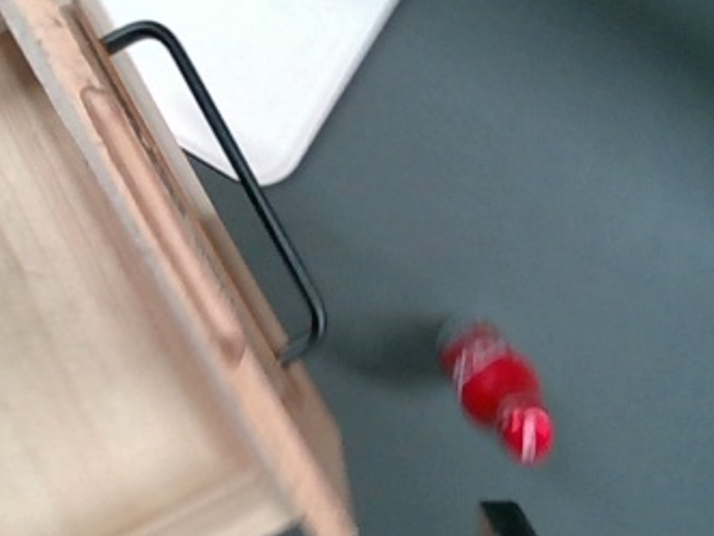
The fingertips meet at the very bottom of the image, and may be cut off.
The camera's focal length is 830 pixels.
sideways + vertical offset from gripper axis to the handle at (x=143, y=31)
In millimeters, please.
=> 49 mm to the left and 113 mm up.
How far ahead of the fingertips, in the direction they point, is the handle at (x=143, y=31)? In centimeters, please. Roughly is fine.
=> 23 cm.
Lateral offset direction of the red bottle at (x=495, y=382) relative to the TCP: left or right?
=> Right.
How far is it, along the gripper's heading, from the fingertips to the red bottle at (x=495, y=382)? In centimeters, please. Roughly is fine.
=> 35 cm.
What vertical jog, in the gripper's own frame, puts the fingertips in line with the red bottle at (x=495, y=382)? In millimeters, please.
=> 87 mm down.
